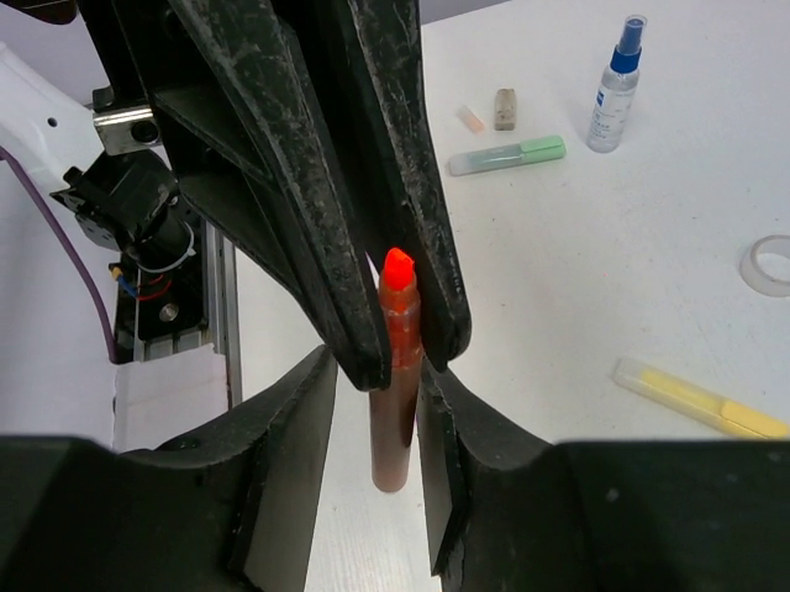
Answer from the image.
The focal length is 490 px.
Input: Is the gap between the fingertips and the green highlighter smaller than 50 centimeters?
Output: Yes.
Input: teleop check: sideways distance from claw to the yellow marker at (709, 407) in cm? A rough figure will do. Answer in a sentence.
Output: Relative to the jaws, the side-to-side position of the yellow marker at (709, 407) is 24 centimeters right.
